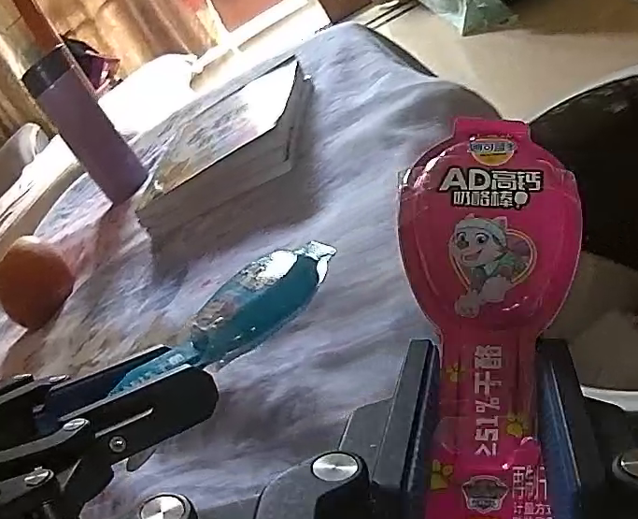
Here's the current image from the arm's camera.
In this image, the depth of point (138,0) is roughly 343.5 centimetres.
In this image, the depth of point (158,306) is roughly 41.2 centimetres.
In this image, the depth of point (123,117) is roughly 199.3 centimetres.
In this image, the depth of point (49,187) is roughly 183.7 centimetres.
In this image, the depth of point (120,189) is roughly 65.5 centimetres.
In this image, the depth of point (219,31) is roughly 366.4 centimetres.
